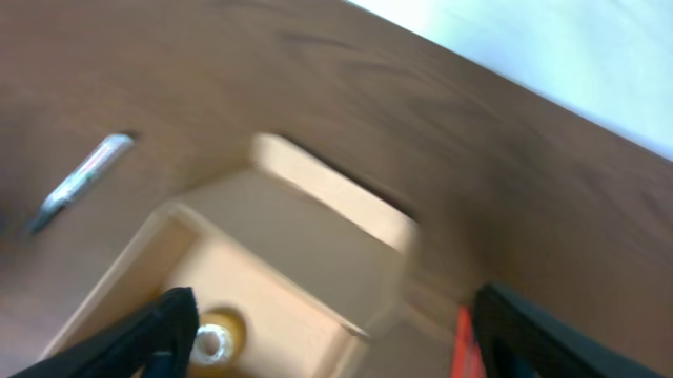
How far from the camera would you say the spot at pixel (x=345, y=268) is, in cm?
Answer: 31.8 cm
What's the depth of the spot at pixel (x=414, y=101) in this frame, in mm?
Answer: 442 mm
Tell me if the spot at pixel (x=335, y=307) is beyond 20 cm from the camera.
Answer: Yes
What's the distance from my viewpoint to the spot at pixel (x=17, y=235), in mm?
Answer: 362 mm
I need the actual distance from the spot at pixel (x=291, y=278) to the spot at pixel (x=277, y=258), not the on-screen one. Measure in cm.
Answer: 2.2 cm
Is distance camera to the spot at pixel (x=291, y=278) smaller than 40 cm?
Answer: Yes
